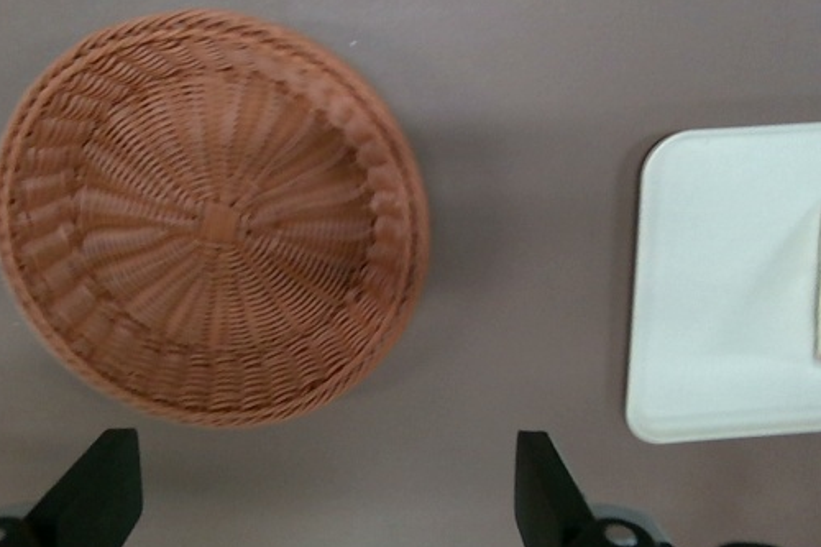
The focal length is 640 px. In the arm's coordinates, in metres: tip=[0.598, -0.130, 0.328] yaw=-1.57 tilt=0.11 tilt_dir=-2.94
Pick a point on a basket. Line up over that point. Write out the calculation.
Basket: pixel (209, 219)
Where the gripper would land: (351, 193)
Error right in the image ≈ -0.107 m
Error up in the image ≈ -0.020 m
Image right, in the arm's axes = (cos(yaw), sin(yaw)) = (cos(-1.57), sin(-1.57)) = (0.001, -1.000)
Image up, in the arm's axes = (-sin(yaw), cos(yaw)) = (1.000, 0.001)
Move = error right × image right + error up × image up = -0.107 × (0.001, -1.000) + (-0.020) × (1.000, 0.001) = (-0.020, 0.107) m
Target = tip + move = (0.598, -0.130) + (-0.020, 0.107) = (0.578, -0.023) m
Length of the move = √((-0.020)² + 0.107²) = 0.109 m
Lined up before moving (within 0.02 m)? 0.109 ≥ 0.02, so no
